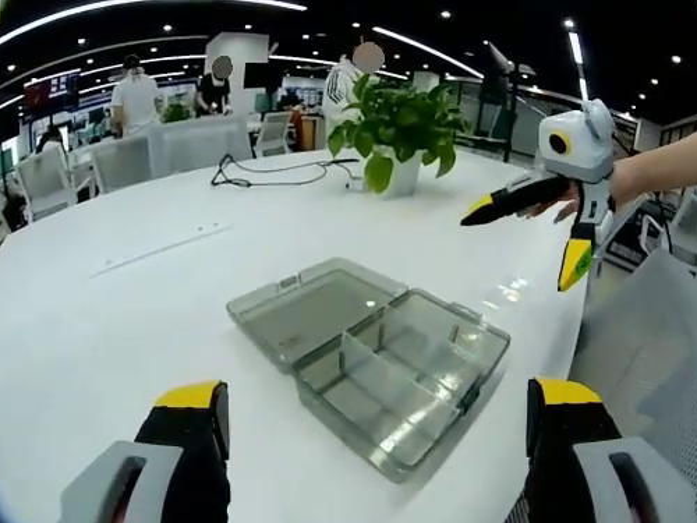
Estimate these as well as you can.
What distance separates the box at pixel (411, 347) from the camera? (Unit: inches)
approx. 11.2 in
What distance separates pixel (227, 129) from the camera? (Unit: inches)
approx. 42.2 in
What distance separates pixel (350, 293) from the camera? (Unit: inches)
approx. 12.8 in
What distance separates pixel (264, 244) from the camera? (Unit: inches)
approx. 18.5 in
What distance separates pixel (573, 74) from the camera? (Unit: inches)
approx. 125.7 in
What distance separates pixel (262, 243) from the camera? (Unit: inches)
approx. 18.6 in
